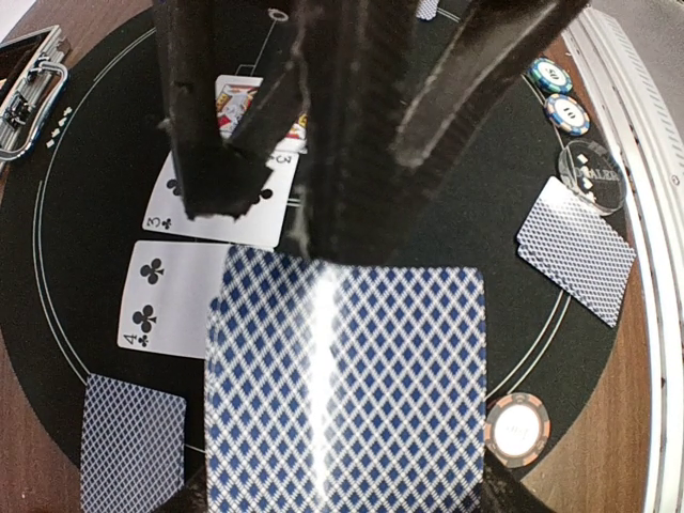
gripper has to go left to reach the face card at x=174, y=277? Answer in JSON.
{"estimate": true}
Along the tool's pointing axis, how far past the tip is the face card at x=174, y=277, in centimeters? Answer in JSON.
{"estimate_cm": 9.7}
